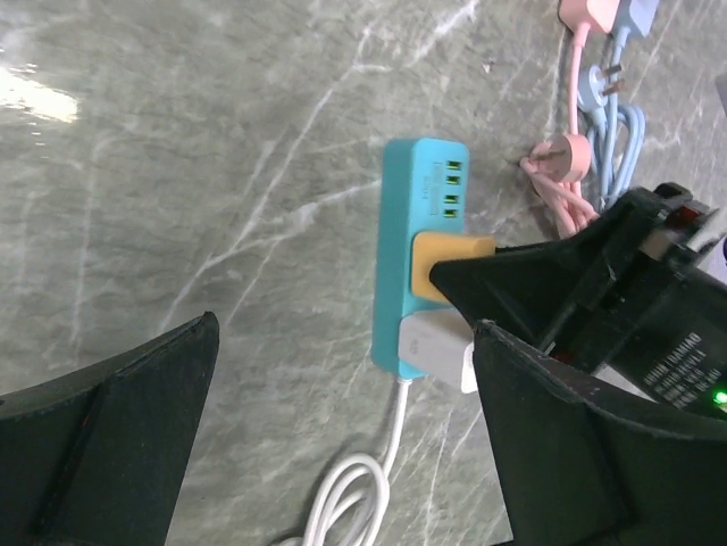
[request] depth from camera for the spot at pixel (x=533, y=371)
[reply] Approximately 98mm.
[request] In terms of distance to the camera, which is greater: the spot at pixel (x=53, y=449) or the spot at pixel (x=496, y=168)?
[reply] The spot at pixel (x=496, y=168).
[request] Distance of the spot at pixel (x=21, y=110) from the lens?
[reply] Approximately 182mm.
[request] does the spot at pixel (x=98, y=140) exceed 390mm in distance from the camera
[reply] No.
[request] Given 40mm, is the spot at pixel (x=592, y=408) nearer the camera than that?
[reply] No.
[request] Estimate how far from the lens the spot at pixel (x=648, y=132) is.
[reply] Approximately 496mm.
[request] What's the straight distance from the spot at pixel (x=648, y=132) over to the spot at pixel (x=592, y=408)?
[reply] Approximately 538mm.
